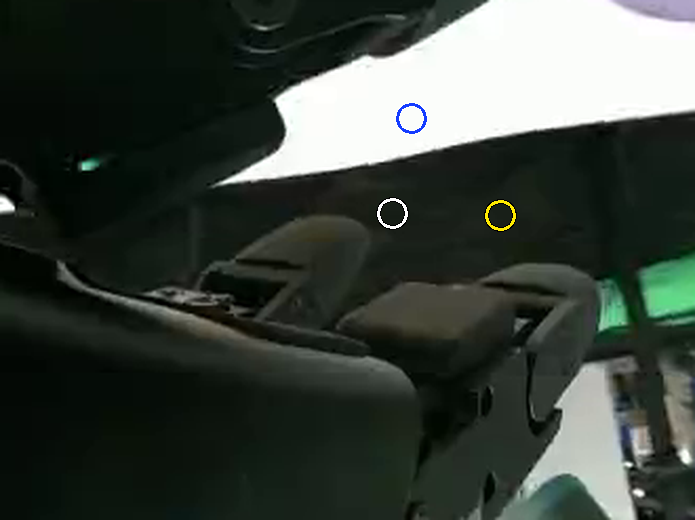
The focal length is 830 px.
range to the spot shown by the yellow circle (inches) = 33.4
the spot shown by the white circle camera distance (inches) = 33.5
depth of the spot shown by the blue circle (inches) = 20.1
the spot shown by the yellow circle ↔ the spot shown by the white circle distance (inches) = 4.4
